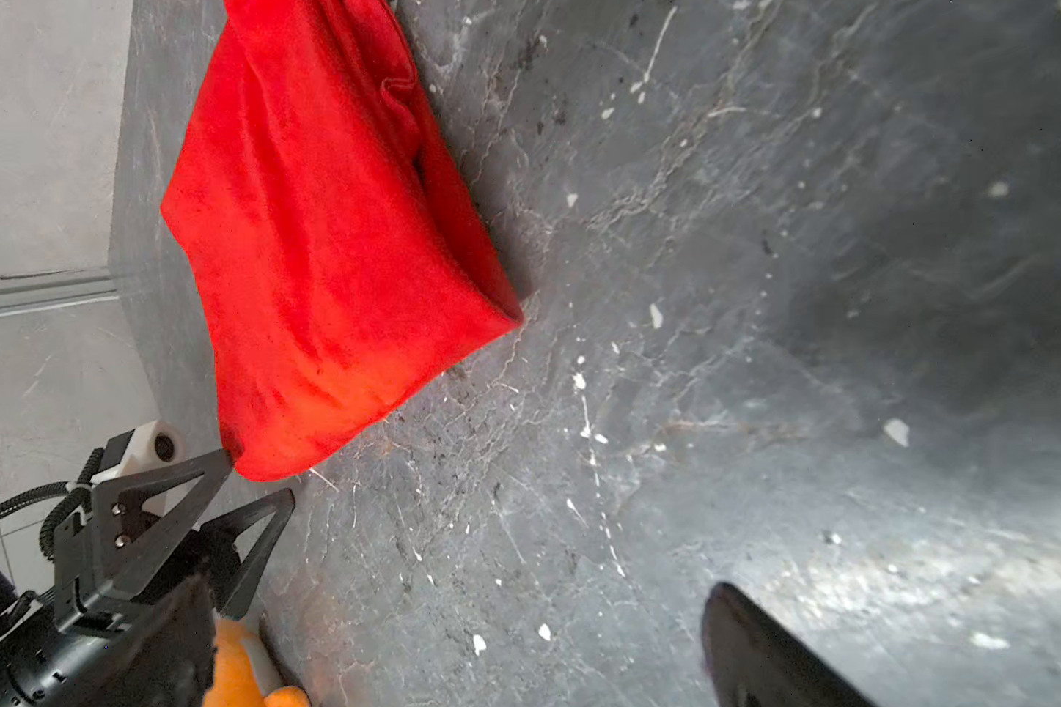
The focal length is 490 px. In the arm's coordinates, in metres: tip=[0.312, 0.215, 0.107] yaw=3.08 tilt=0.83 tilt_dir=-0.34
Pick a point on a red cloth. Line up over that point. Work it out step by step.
Red cloth: pixel (322, 218)
Spot straight below the gripper: (670, 430)
Gap right in the picture ≈ -0.138 m
Gap up in the picture ≈ 0.058 m
Picture right, in the arm's axes = (cos(yaw), sin(yaw)) = (cos(3.08), sin(3.08)) = (-0.998, 0.062)
Picture up, in the arm's axes = (-sin(yaw), cos(yaw)) = (-0.062, -0.998)
Move = gap right × picture right + gap up × picture up = -0.138 × (-0.998, 0.062) + 0.058 × (-0.062, -0.998) = (0.134, -0.066) m
Target = tip + move = (0.312, 0.215) + (0.134, -0.066) = (0.446, 0.149) m
Distance to move = √(0.134² + (-0.066)²) = 0.149 m
Already lined up (within 0.02 m)? 0.149 ≥ 0.02, so no
